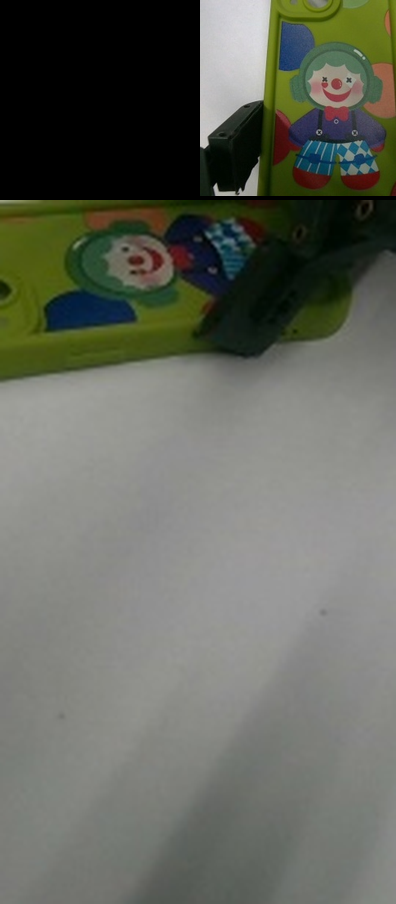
Where along the depth axis is the green phone case located at (335, 102), counting from the camera? No need to be exact.
About 0.08 m from the camera.
Between the spot at pixel (228, 57) and the green phone case located at (335, 102), what's the distance? No need to be exact.
Estimated: 0.07 m.
Say the depth of the spot at pixel (261, 86). No need to be exact.
Estimated at 0.11 m.
In this picture, how far from the camera is the spot at pixel (228, 57)? No need to be exact.
Maybe 0.11 m.
